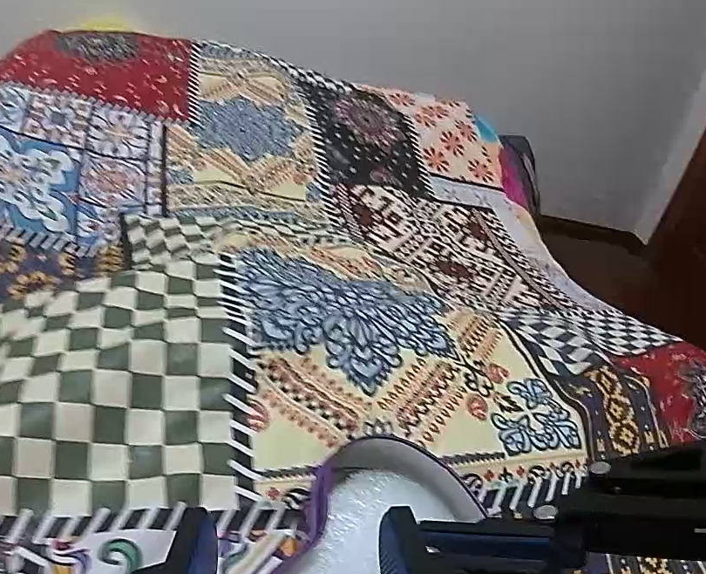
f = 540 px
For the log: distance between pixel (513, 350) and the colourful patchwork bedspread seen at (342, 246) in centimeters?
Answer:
15.7
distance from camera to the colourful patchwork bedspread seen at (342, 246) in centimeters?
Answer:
40.5
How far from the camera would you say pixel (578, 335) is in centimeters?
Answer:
36.5
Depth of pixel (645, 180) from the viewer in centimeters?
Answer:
200.6
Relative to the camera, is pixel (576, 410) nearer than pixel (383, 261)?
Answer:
Yes.
